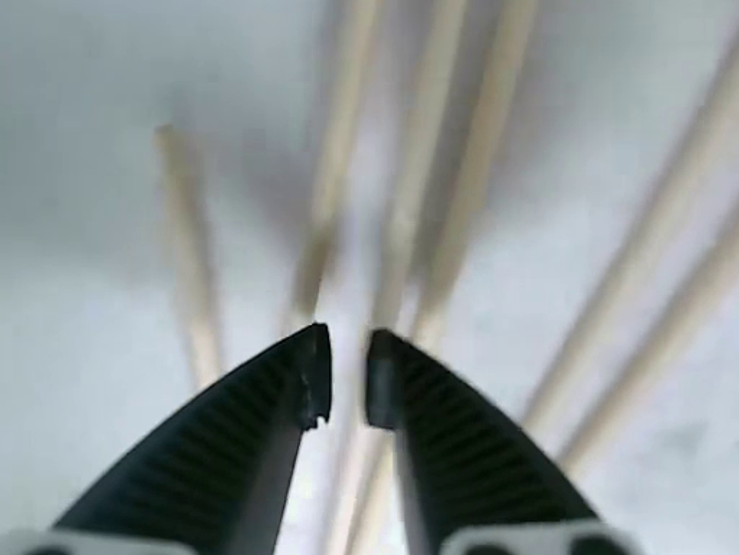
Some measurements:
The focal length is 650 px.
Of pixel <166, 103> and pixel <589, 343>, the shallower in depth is pixel <166, 103>.
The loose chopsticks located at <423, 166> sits 5.0 in from the camera.
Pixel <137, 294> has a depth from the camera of 5.4 in.
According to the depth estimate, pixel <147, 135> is 4.8 in from the camera.
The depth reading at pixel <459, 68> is 4.7 in.
